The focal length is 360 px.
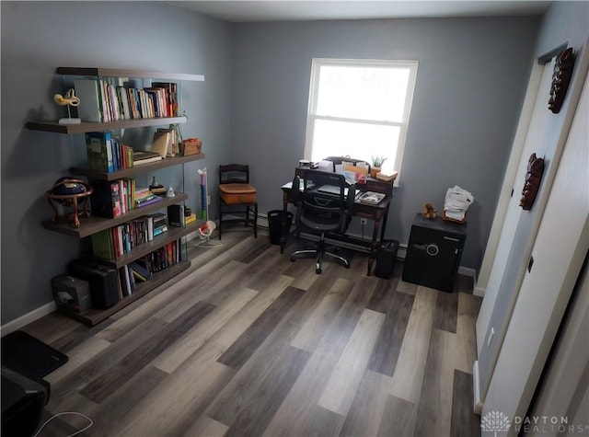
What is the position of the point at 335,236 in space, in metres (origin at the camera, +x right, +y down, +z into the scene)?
(0.48, 0.21, 4.15)

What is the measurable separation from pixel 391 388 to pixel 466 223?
188 centimetres

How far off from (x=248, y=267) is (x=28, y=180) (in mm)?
1902

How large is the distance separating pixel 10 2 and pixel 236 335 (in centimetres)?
244

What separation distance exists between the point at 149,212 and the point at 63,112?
899 millimetres

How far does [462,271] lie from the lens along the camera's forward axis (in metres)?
3.66

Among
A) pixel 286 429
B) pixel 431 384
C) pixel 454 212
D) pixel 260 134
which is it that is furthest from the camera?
pixel 260 134

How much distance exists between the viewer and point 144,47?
2988mm

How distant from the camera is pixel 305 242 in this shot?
420cm

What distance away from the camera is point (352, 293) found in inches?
126

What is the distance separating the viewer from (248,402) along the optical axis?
1983 millimetres

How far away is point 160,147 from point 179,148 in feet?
0.62

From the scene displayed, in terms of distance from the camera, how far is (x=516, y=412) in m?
1.32

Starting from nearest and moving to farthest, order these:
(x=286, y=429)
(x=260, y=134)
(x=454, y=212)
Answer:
(x=286, y=429) → (x=454, y=212) → (x=260, y=134)

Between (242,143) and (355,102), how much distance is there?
57.1 inches

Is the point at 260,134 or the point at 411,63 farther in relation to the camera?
the point at 260,134

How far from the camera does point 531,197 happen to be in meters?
1.74

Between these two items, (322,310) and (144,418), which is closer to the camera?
(144,418)

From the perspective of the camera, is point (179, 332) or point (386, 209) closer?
point (179, 332)

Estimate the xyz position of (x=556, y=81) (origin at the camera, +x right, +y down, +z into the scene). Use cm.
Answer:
(122, -64, 167)

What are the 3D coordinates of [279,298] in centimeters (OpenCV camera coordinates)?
(-13, 68, 303)

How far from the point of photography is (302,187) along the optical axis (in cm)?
373

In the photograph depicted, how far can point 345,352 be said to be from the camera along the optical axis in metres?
2.43
